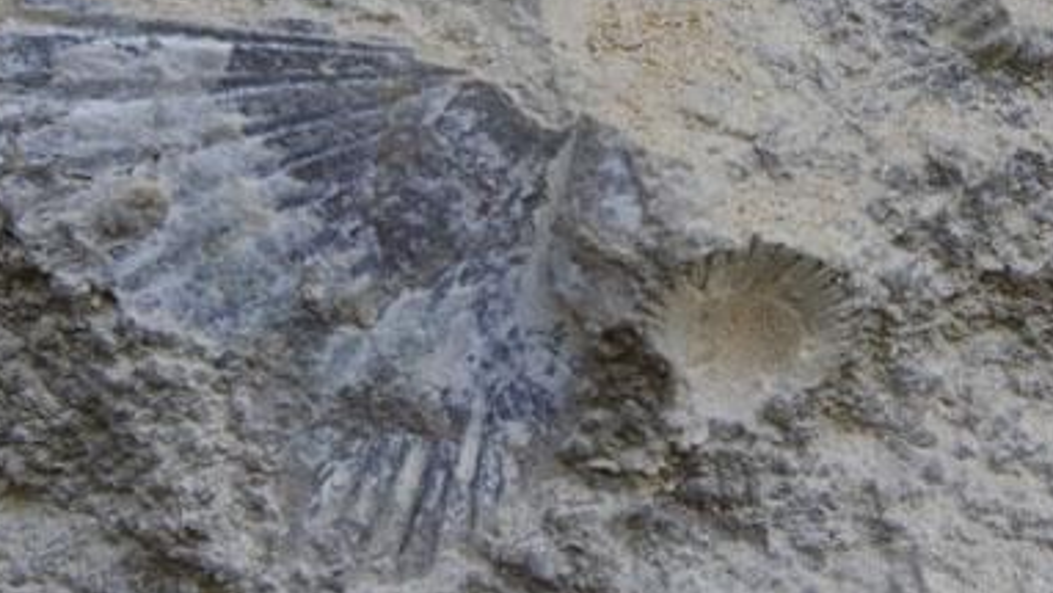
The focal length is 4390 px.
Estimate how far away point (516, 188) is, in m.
0.342
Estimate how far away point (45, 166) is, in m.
0.340
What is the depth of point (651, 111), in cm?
34.4
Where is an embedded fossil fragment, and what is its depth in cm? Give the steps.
Location: (304, 235)
Edge pixels: (6, 26), (558, 412)
Apparent span = sqrt((558 - 6)^2 + (412 - 26)^2) = 674 px
True span ≈ 5.2 cm
Depth = focal length * true span / apparent span = 4390 * 5.2 / 674 = 33.9 cm
